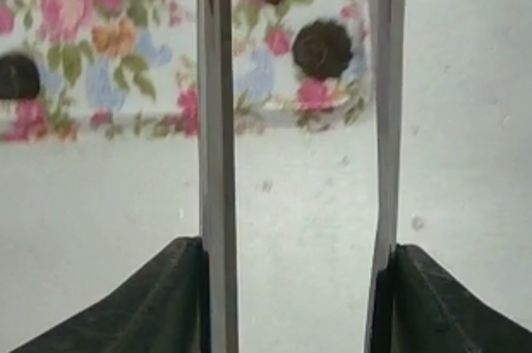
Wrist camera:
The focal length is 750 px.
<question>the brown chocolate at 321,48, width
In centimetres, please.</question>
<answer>Best guess: 2.8 centimetres.</answer>
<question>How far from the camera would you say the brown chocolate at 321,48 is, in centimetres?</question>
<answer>I'd estimate 34.4 centimetres.</answer>
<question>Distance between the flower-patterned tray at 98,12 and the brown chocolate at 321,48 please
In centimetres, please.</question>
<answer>They're about 12.3 centimetres apart.</answer>
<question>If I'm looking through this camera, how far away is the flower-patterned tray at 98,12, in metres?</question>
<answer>Close to 0.382 metres.</answer>
